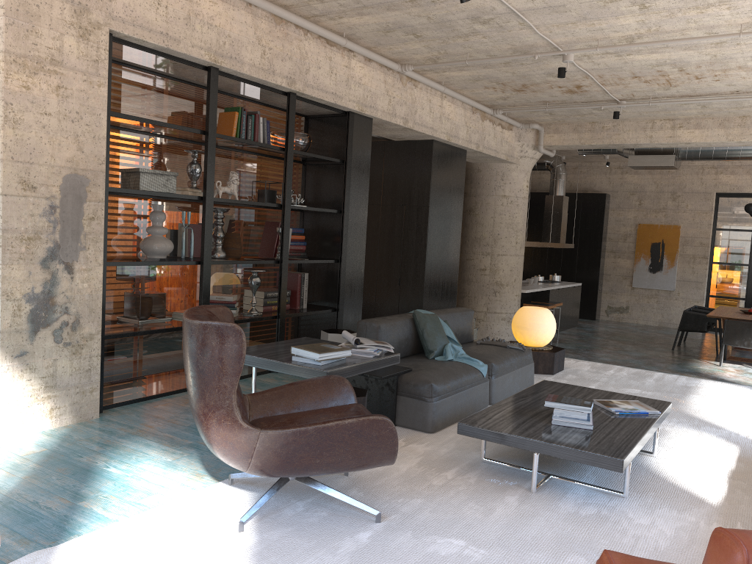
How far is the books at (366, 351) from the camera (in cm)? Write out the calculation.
Opposite edges: (351, 351), (381, 352)
True span ≈ 19.6 cm
Span in pixels = √((381 - 351)² + (352 - 351)²) = 30 px
Focal length ≈ 650 px
Depth = focal length × true span / span in pixels = 650 × 19.6 / 30 = 424.7 cm
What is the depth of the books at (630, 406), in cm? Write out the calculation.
Opposite edges: (593, 401), (660, 413)
True span ≈ 43.7 cm
Span in pixels = √((660 - 593)² + (413 - 401)²) = 68 px
Depth = focal length × true span / span in pixels = 650 × 43.7 / 68 = 417.7 cm
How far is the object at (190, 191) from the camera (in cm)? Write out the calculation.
Opposite edges: (176, 189), (202, 192)
True span ≈ 21.1 cm
Span in pixels = √((202 - 176)² + (192 - 189)²) = 26 px
Depth = focal length × true span / span in pixels = 650 × 21.1 / 26 = 527.5 cm
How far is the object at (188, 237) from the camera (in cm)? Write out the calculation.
Opposite edges: (186, 207), (185, 259)
True span ≈ 44.3 cm
Span in pixels = √((186 - 185)² + (259 - 207)²) = 52 px
Depth = focal length × true span / span in pixels = 650 × 44.3 / 52 = 553.7 cm
